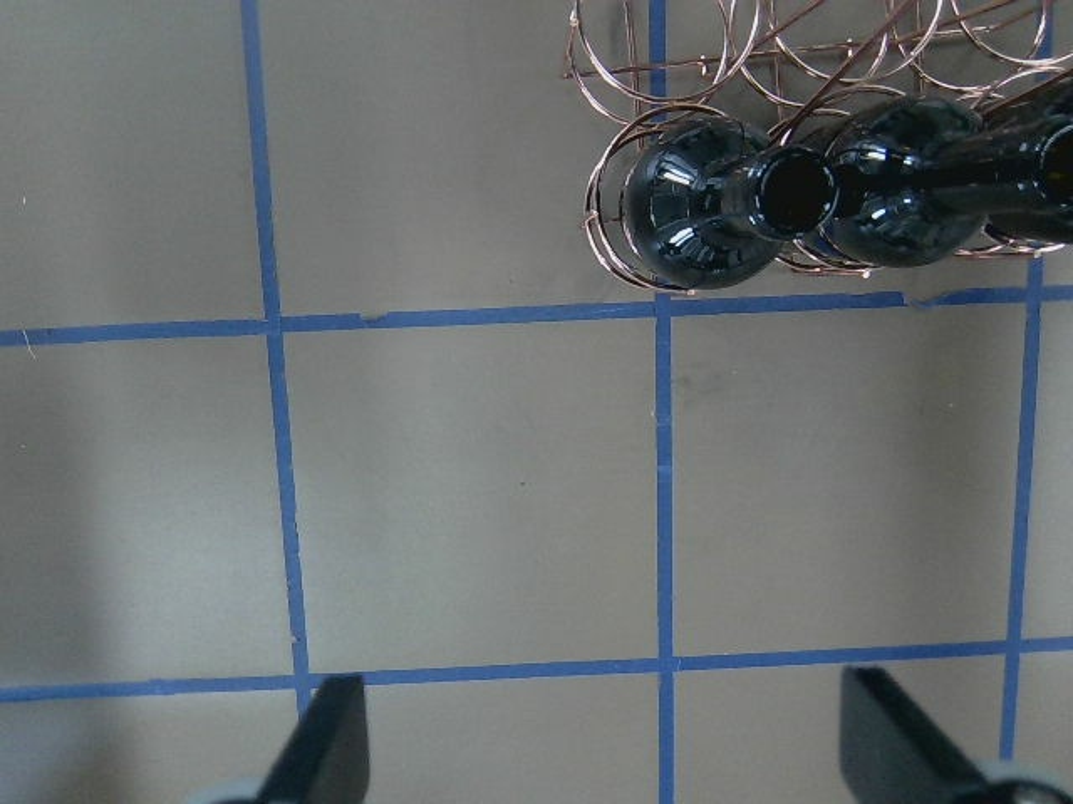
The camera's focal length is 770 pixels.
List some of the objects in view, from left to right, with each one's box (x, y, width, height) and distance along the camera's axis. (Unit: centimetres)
dark glass bottle: [624, 117, 213, 171]; 28.6 cm
dark glass bottle: [805, 97, 268, 169]; 29.9 cm

